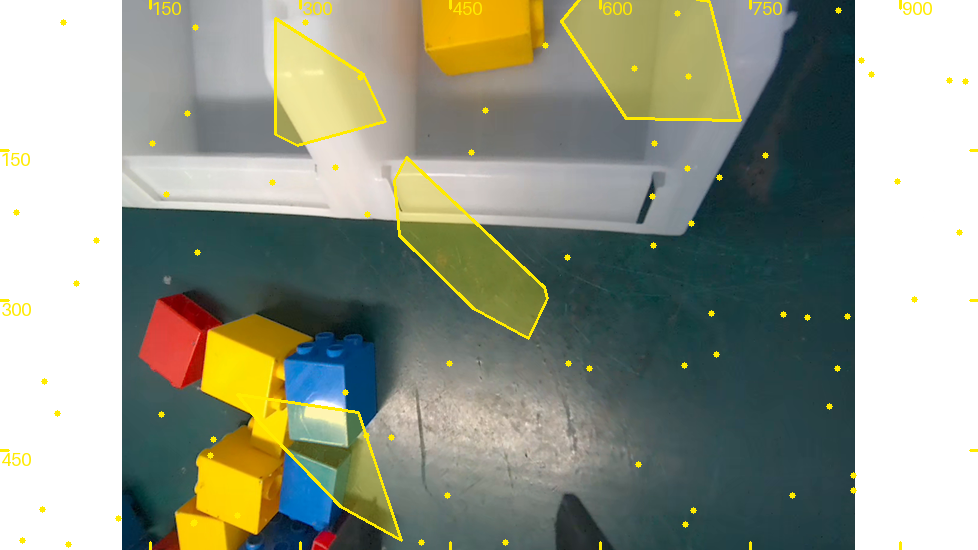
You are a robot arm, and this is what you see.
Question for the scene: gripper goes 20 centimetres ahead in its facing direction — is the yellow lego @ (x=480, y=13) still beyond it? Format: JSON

{"result": false}

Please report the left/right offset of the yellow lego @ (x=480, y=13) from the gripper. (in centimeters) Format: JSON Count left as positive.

{"left_cm": -1.0}

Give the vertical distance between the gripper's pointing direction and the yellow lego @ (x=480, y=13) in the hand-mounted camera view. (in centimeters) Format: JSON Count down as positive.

{"down_cm": -10.6}

